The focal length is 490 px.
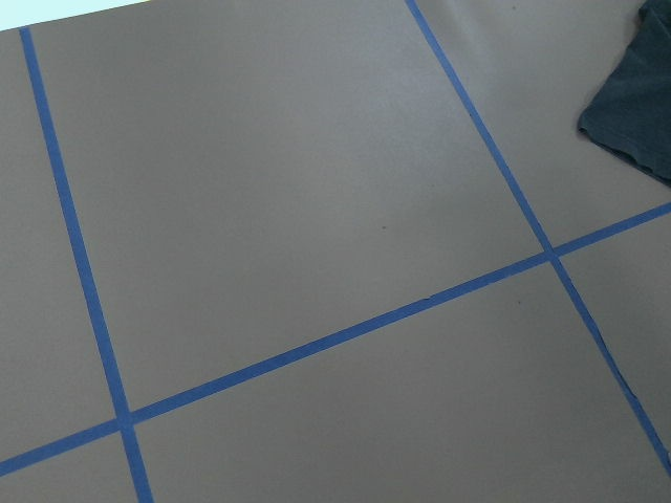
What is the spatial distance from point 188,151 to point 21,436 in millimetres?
270

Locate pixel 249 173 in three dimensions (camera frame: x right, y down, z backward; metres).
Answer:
(-0.082, -0.076, -0.459)

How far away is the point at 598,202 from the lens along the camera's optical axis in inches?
19.56

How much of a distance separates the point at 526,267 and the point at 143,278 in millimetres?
348

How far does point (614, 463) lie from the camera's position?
41.1 centimetres

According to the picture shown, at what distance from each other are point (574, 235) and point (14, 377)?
1.667 feet

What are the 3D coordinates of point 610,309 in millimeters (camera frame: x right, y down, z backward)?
(258, 52, -458)

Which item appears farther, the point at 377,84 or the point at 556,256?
the point at 377,84

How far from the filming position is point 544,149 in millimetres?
511

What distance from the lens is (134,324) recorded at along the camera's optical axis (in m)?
0.40

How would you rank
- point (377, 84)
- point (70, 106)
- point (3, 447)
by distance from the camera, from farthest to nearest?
point (377, 84) > point (70, 106) > point (3, 447)

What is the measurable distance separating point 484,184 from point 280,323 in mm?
245

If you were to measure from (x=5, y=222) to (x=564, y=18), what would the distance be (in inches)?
24.87

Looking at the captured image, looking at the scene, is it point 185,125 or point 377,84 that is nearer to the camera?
point 185,125

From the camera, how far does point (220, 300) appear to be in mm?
416

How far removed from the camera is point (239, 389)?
1.293 ft

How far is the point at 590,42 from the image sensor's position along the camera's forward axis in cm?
57.1

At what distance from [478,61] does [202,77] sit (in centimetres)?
29.8

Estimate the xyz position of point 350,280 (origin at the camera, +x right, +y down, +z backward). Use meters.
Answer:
(0.013, 0.023, -0.437)

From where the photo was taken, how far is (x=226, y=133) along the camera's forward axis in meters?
0.47

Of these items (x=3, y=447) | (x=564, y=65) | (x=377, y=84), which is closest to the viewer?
(x=3, y=447)

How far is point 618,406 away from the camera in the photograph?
0.43m

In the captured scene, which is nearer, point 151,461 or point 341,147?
point 151,461
